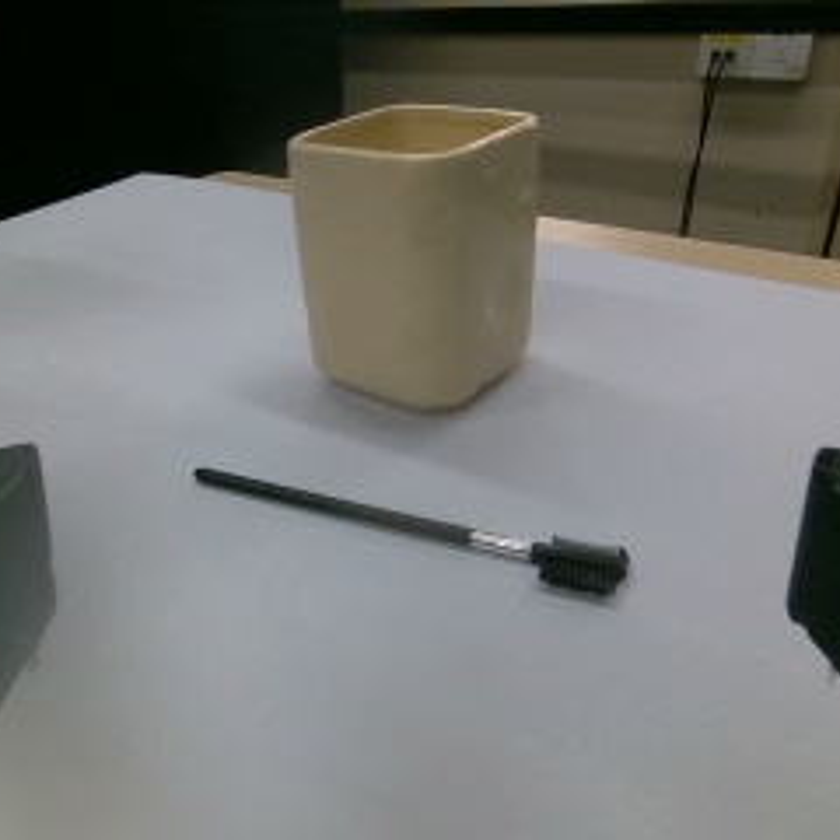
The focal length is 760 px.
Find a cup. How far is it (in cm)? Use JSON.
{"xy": [414, 264], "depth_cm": 28.3}
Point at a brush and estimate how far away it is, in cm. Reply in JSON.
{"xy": [397, 516], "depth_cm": 26.8}
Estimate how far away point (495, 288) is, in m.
0.306
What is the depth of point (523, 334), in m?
0.340
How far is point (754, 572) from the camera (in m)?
0.235
